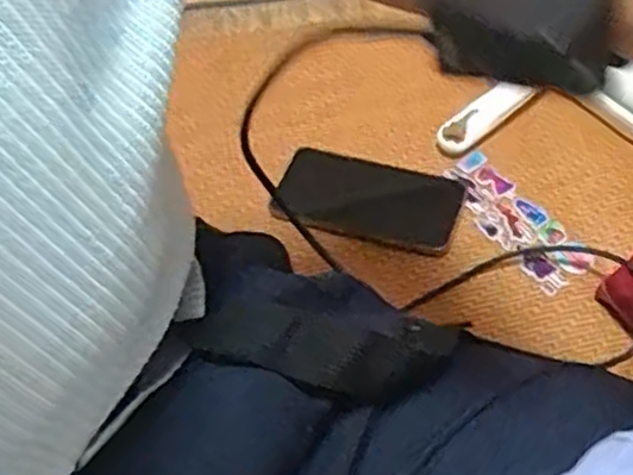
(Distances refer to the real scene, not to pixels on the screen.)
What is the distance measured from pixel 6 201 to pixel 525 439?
262 mm

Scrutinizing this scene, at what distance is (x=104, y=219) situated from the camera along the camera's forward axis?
22.0 centimetres

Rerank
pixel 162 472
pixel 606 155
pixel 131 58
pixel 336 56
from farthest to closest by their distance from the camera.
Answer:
pixel 336 56, pixel 606 155, pixel 162 472, pixel 131 58

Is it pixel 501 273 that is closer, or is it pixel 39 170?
pixel 39 170

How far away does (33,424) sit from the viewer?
0.727 feet

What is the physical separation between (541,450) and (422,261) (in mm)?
291

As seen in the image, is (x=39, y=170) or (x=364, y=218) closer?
(x=39, y=170)

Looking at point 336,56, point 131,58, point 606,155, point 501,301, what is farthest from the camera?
point 336,56

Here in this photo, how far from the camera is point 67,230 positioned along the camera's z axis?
21.2 cm

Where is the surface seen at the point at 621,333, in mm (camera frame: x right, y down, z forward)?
(236, 74, 567)

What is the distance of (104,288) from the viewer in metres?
0.224

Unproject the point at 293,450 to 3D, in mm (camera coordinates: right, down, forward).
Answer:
(-10, 97, 353)

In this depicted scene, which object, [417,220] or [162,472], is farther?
[417,220]

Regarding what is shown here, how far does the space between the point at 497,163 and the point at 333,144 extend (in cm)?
15.1

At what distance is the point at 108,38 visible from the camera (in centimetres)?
21.9

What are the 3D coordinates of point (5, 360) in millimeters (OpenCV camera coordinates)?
(-78, 31, 207)

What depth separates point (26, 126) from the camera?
0.200 meters

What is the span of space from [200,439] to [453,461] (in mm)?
123

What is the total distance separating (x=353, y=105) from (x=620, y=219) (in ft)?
0.886

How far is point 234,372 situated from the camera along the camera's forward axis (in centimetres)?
32.9

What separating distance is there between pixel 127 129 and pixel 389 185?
46.7 cm

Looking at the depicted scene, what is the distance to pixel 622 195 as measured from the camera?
2.111 ft

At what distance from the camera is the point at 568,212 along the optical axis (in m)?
0.650
